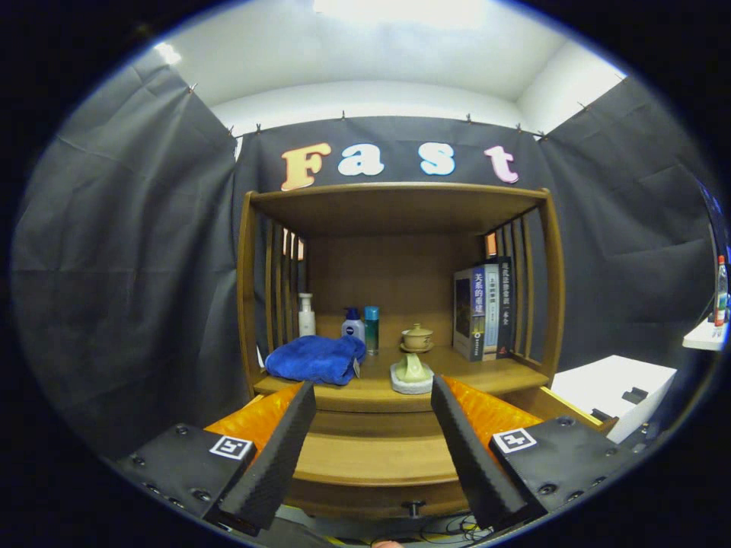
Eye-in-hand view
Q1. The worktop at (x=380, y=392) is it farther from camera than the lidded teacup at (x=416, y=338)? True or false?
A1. False

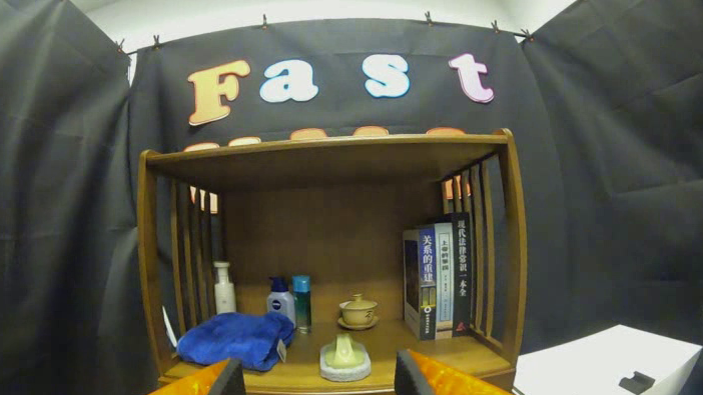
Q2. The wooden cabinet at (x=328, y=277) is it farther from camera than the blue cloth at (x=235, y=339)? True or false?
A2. True

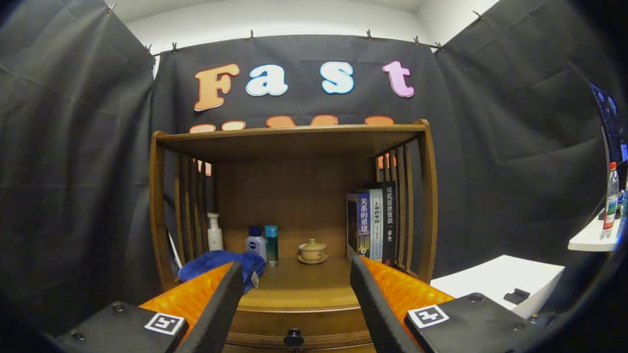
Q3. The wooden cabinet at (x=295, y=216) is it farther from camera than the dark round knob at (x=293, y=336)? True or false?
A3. True

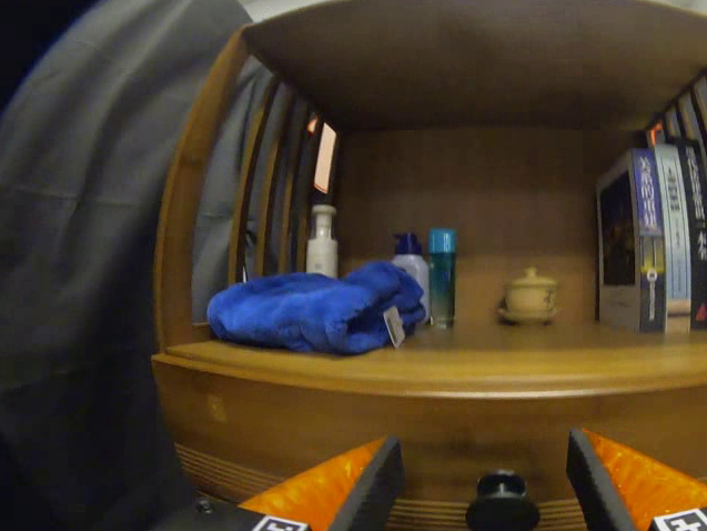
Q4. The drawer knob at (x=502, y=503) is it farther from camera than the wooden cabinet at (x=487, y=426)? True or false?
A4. False

